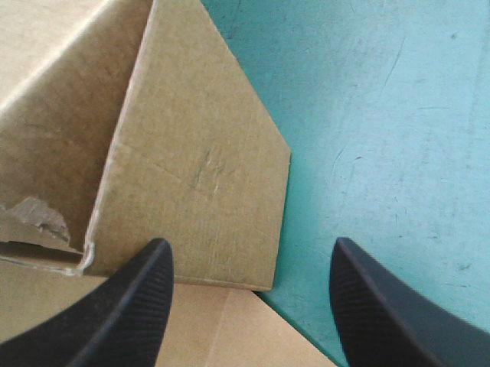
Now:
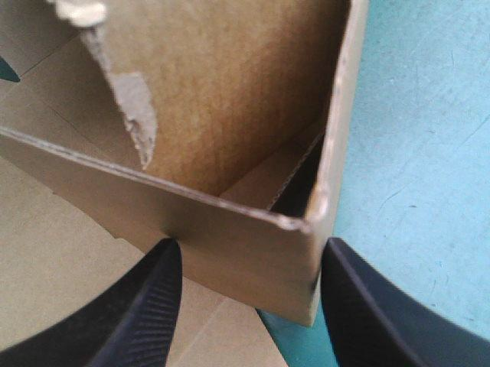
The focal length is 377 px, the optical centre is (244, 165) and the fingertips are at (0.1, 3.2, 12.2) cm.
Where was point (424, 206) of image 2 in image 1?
[368, 154]
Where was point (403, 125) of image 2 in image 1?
[329, 88]
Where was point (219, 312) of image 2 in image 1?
[227, 307]
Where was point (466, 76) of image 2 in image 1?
[370, 22]
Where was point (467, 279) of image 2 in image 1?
[422, 203]
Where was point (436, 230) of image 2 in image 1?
[384, 171]
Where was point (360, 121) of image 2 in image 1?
[293, 99]
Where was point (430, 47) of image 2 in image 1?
[331, 6]
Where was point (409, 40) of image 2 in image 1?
[312, 7]
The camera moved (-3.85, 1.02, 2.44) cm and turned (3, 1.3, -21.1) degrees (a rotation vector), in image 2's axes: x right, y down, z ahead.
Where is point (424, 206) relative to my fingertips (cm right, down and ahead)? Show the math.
Same point in image 1: (368, 154)
Lens distortion: small
Without the rotation = (368, 154) rotated by (-3, -1.3, 21.1) degrees = (351, 217)
Shift in x = 351 - 424 = -73 px
Pixels from centre = 351 - 244 = 107 px
Depth = (focal length × move right - pixels from centre × move ahead) / shift = (377 × (-3.85) - 107 × 2.44) / (-73) = (-1451.45 - 261.08) / (-73) = -1712.53 / (-73) = 23.5 cm
Right of the camera = (x - centre x) × depth / focal length = (424 - 244) × 23.5 / 377 = 11.2 cm
Down from the camera = (y - centre y) × depth / focal length = (206 - 165) × 23.5 / 377 = 2.6 cm
Offset = (right, down, depth) - fingertips = (11.2, 2.6, 23.5) - (0.1, 3.2, 12.2) = (11.1, -0.6, 11.3) cm
Between the fingers? no
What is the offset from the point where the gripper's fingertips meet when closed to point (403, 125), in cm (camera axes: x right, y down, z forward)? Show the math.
Same point in image 1: (329, 88)
Lens distortion: small
Without the rotation = (329, 88) rotated by (-3, -1.3, 21.1) degrees = (338, 142)
Shift in x = 338 - 403 = -65 px
Pixels from centre = 338 - 244 = 94 px
Depth = (focal length × move right - pixels from centre × move ahead) / shift = (377 × (-3.85) - 94 × 2.44) / (-65) = (-1451.45 - 229.36) / (-65) = -1680.81 / (-65) = 25.9 cm
Right of the camera = (x - centre x) × depth / focal length = (403 - 244) × 25.9 / 377 = 10.9 cm
Down from the camera = (y - centre y) × depth / focal length = (125 - 165) × 25.9 / 377 = -2.7 cm
Offset = (right, down, depth) - fingertips = (10.9, -2.7, 25.9) - (0.1, 3.2, 12.2) = (10.8, -5.9, 13.7) cm
Between the fingers? no
